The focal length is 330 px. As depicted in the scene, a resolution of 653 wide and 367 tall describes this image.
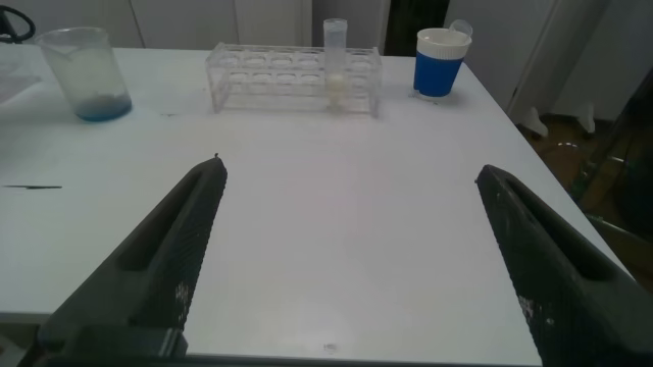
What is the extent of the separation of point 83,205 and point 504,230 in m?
0.382

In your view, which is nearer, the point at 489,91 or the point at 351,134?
the point at 351,134

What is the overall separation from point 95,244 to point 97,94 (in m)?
0.236

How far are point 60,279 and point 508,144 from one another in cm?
50.8

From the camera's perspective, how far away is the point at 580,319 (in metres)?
0.070

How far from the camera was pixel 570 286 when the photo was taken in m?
0.073

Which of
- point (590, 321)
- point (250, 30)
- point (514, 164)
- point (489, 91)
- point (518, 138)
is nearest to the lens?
point (590, 321)

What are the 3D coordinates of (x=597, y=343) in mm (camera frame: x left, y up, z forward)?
(-54, -31, 65)

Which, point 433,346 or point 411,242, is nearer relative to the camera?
point 433,346

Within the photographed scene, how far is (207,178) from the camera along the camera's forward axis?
0.344ft

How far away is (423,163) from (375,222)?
0.118 meters

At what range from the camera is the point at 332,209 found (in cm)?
33.9

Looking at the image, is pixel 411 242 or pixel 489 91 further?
pixel 489 91

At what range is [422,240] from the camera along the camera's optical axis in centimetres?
31.1

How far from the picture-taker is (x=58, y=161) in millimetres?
387

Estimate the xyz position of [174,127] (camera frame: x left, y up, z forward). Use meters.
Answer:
(0.203, 0.080, 0.448)

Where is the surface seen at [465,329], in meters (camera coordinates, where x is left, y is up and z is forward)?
(-0.107, -0.108, 0.248)

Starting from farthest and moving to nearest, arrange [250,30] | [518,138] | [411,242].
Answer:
1. [250,30]
2. [518,138]
3. [411,242]

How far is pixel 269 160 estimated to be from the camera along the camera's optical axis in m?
0.397

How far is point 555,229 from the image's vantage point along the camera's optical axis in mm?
87

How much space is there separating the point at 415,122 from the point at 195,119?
1.020ft

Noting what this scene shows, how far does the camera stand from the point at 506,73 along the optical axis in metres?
1.521

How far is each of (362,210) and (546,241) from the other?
0.255 m
